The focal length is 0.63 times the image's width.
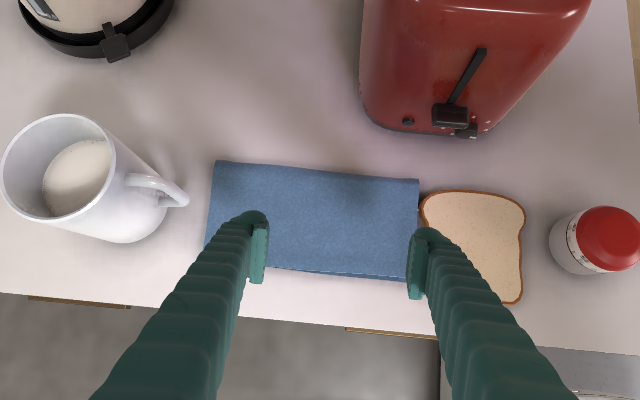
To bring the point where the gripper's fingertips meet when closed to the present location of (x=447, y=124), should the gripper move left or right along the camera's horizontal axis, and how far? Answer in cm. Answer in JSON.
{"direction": "right", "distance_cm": 10.3}

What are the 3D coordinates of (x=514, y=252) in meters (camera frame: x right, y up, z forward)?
(0.198, -0.053, 0.416)

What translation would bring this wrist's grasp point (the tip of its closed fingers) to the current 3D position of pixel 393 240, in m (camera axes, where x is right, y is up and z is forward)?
(0.063, -0.004, 0.123)

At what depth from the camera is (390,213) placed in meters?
0.430

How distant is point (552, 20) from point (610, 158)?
0.247m

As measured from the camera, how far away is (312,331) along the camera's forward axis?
128.1 cm

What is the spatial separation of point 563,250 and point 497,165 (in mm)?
110

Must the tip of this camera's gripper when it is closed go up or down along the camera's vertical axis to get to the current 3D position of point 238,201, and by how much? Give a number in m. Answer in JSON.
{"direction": "up", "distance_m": 0.037}

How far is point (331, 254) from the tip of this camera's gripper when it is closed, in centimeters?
12.1

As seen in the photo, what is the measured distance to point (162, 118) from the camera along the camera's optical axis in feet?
1.535

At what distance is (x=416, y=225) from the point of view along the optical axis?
42.5 centimetres

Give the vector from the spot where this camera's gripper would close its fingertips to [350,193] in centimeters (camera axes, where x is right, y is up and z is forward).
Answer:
(2.0, 4.5, 13.5)

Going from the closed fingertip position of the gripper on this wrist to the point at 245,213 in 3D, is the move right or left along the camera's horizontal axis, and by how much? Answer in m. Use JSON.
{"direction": "left", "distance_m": 0.066}

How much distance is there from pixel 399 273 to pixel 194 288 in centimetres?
29.2

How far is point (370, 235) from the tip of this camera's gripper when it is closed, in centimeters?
13.0

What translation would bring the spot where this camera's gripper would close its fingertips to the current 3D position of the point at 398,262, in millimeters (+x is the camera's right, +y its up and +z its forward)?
(67, -26, 117)

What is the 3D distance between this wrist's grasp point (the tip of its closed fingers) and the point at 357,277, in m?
0.127

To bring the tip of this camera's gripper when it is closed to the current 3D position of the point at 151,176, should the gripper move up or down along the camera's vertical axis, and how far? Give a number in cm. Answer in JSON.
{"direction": "up", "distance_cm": 5.8}

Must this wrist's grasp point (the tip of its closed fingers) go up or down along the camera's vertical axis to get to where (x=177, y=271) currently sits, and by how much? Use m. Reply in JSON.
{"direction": "down", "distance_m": 0.036}

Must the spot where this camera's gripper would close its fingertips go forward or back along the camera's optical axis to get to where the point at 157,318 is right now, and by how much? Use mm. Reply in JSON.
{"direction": "back", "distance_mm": 177}
